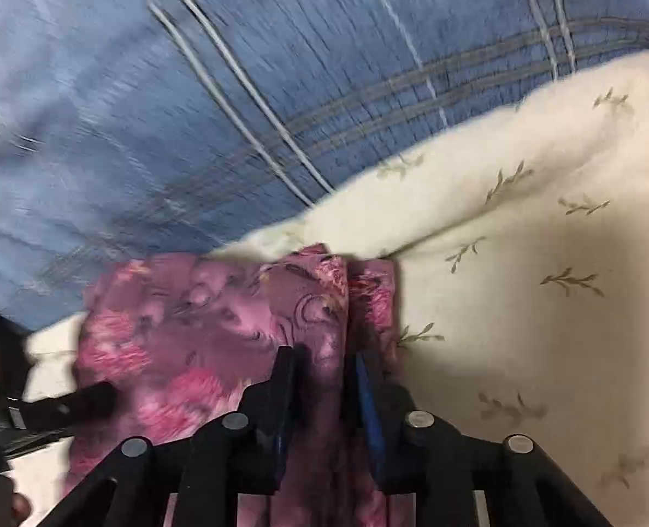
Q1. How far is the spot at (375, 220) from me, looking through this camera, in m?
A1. Approx. 0.161 metres.

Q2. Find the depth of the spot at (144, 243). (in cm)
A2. Approx. 21.7 centimetres.

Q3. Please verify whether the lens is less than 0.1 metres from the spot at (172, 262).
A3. No.

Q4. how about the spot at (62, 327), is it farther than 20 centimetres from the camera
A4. Yes.

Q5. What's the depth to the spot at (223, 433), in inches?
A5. Approx. 2.9 inches.

